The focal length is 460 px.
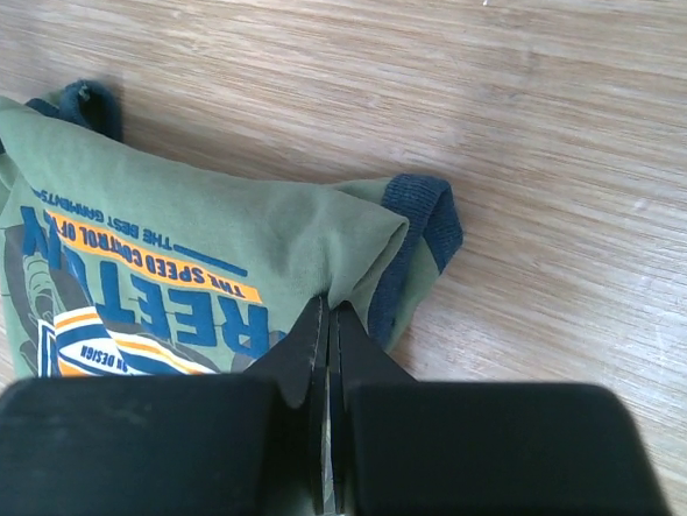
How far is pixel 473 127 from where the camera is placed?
0.155m

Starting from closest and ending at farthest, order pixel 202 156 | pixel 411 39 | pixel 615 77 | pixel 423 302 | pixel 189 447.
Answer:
1. pixel 189 447
2. pixel 615 77
3. pixel 411 39
4. pixel 423 302
5. pixel 202 156

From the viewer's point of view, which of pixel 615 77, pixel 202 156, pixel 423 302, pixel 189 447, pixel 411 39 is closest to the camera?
pixel 189 447

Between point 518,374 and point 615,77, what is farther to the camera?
point 518,374

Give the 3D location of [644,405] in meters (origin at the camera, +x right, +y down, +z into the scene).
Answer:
(0.102, 0.050, 0.154)

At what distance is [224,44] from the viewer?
18.8 cm

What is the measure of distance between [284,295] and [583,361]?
0.106 m

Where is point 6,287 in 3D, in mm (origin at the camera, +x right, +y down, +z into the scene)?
(-185, 16, 245)

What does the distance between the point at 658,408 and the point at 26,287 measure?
0.942ft

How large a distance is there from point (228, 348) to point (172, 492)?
0.152 metres

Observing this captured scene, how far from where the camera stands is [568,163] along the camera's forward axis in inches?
5.75

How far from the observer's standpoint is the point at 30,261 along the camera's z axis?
0.229 metres

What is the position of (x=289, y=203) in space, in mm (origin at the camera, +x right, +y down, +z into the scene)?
(-18, -18, 153)

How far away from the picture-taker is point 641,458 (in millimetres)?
32

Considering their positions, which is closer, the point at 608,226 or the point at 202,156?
the point at 608,226

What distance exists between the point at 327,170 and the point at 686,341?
0.136 metres

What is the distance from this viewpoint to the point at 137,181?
0.167 meters

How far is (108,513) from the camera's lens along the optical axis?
1.15 inches

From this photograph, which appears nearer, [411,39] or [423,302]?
[411,39]

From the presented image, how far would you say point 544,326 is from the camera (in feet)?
0.530

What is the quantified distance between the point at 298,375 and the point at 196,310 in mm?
104

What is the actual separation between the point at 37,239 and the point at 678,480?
286 mm

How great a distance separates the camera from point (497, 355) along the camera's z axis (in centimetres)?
17.1
